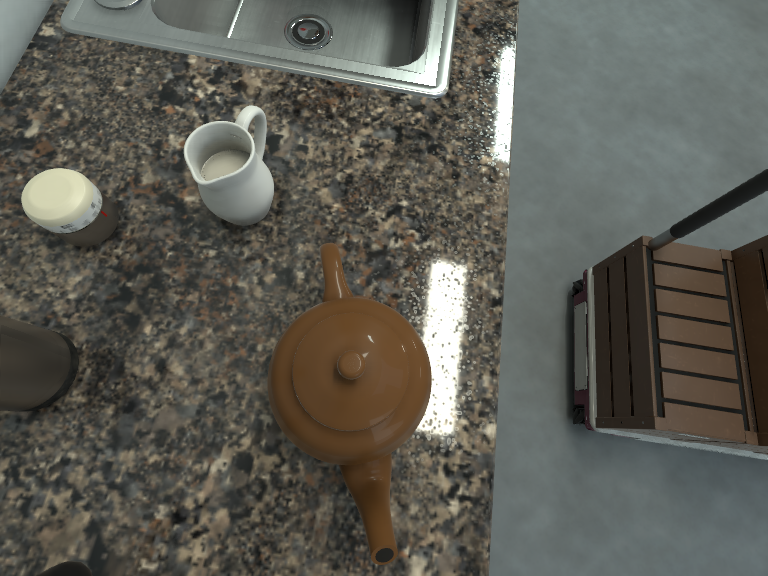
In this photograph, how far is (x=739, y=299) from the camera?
3.492 ft

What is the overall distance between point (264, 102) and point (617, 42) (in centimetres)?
204.1

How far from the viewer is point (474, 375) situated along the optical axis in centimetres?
42.4

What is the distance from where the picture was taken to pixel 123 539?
355 millimetres

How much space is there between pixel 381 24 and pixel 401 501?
827mm

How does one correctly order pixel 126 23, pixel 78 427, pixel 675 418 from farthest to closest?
pixel 675 418 → pixel 126 23 → pixel 78 427

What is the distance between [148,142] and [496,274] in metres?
0.435

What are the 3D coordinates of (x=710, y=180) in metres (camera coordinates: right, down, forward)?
(1.342, -0.442, 1.668)

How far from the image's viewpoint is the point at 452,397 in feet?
1.363

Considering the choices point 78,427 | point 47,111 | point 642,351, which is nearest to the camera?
point 78,427

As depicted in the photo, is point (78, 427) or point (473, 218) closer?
point (78, 427)

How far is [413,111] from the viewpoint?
0.524 metres

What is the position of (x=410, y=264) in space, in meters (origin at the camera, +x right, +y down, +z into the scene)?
(0.030, -0.026, 0.457)

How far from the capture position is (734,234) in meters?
1.595

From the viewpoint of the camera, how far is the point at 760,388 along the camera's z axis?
37.87 inches

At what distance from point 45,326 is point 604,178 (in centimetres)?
179.3

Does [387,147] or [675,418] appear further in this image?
[675,418]

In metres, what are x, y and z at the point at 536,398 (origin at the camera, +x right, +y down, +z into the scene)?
(0.500, 0.363, 1.332)

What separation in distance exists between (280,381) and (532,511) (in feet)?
4.007

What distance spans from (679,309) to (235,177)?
112.1cm

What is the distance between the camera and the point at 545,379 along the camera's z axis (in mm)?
1354

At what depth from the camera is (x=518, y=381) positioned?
134.4cm
